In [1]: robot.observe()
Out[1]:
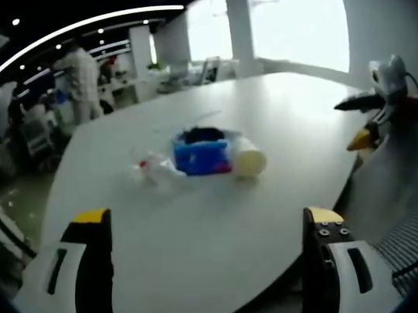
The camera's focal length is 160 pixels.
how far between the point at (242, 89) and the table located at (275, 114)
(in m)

0.48m

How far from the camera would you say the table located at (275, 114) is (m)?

0.62m

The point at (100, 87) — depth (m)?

2.39m

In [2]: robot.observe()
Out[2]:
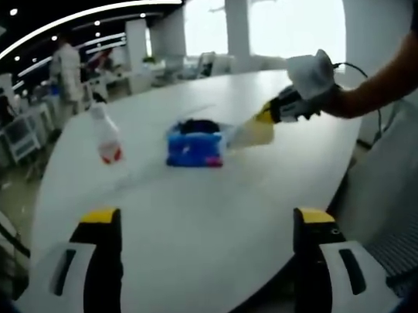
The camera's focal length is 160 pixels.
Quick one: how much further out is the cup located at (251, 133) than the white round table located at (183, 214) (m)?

0.06m

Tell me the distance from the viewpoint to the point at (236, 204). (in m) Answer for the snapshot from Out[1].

0.29m

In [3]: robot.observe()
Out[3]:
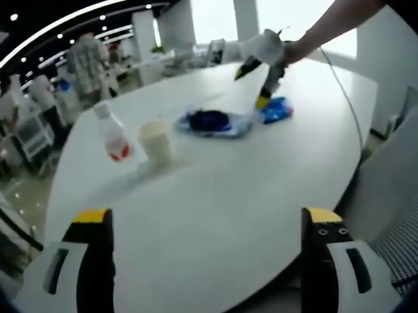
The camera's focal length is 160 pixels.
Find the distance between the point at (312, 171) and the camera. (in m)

0.29m

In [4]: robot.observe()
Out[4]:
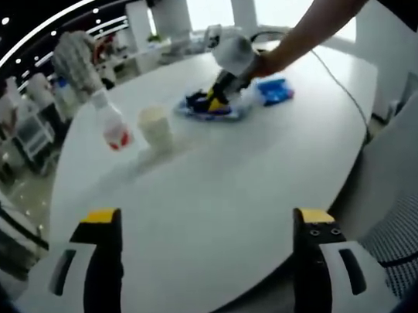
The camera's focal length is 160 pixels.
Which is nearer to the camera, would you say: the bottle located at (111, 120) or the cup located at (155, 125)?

the bottle

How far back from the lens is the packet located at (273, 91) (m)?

0.44m

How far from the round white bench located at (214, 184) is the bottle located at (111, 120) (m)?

0.21m

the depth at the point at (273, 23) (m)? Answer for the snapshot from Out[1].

1.83m

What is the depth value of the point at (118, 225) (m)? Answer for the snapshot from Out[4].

0.09m

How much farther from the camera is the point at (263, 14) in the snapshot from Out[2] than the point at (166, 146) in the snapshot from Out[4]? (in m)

1.48m

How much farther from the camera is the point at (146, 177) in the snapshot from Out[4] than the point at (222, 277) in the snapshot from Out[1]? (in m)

0.13m

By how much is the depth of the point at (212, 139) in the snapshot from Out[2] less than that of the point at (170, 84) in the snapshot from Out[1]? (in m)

2.38m

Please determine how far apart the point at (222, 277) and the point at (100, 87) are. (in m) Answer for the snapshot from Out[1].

3.36m

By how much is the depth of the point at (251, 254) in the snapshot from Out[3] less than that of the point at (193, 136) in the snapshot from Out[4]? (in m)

0.18m

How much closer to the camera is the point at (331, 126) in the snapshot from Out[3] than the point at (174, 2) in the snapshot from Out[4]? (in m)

2.72m

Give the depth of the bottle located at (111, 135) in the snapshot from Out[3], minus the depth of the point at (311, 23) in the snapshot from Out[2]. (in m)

-1.10m

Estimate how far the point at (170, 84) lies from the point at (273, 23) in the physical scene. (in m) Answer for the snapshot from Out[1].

2.14m

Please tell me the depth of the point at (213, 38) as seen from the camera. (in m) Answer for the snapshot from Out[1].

3.07m

